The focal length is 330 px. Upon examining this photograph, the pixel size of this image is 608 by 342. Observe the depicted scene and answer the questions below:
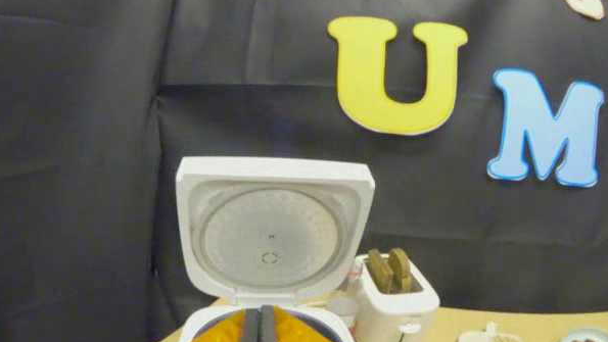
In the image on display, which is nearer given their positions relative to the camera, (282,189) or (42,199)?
(282,189)

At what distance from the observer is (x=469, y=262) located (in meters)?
0.427

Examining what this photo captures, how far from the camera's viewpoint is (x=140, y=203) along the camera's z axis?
0.487 metres

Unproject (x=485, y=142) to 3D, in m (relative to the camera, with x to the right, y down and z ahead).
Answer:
(0.243, -0.042, 0.384)

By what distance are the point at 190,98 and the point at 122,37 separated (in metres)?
0.158

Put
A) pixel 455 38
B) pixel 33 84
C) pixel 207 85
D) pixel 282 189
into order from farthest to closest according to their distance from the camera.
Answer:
1. pixel 207 85
2. pixel 455 38
3. pixel 33 84
4. pixel 282 189

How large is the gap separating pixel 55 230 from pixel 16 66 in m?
0.258

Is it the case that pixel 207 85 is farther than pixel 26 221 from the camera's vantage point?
Yes

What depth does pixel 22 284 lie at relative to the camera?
0.295 m

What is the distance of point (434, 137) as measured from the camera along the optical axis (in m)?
0.401

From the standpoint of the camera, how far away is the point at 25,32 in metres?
0.250

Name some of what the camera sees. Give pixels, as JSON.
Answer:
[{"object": "white toaster", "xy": [392, 307]}, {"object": "white rice cooker", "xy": [273, 236]}]

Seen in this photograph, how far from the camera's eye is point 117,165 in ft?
1.425

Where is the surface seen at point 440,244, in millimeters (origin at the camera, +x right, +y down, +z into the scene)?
(201, 118, 432)

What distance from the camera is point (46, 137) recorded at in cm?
32.0

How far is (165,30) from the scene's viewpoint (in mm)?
460

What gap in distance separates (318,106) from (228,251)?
29.1cm

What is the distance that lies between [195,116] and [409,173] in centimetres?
33.2
